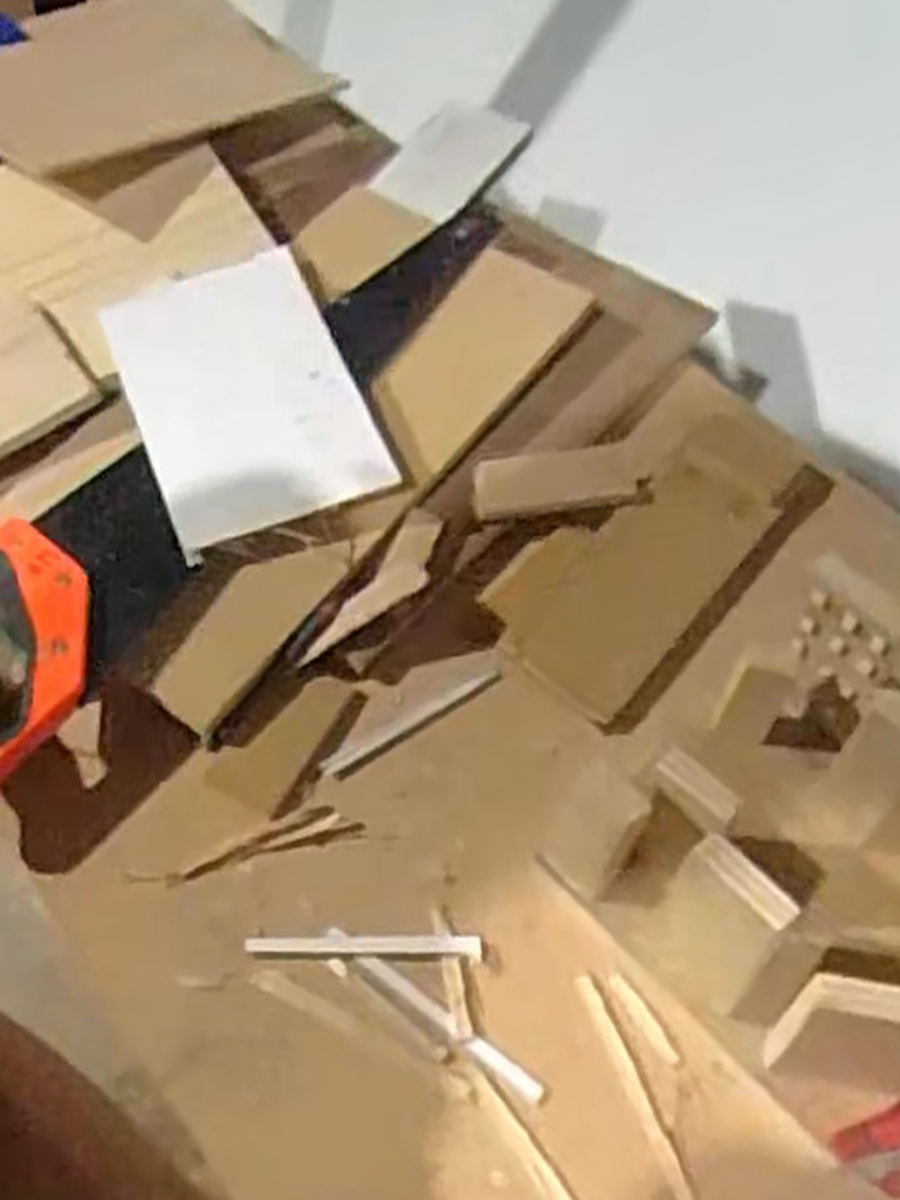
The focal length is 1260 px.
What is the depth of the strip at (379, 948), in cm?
59.0
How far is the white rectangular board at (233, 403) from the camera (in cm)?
70.9
